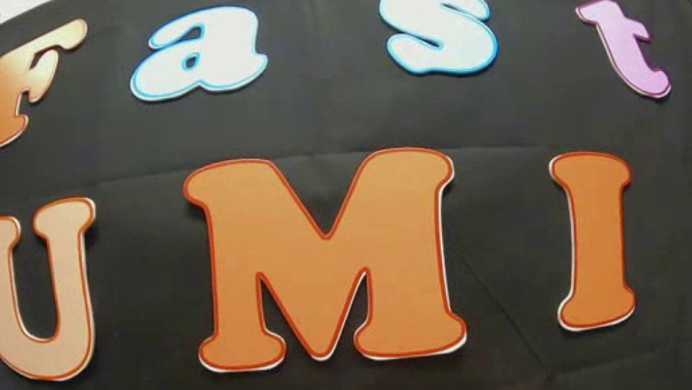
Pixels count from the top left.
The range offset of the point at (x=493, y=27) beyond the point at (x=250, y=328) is seventeen centimetres.
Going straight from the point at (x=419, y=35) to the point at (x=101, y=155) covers fifty-seven centimetres.
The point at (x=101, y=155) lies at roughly sixty-three centimetres from the camera.
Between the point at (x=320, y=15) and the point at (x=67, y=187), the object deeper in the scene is the point at (x=320, y=15).
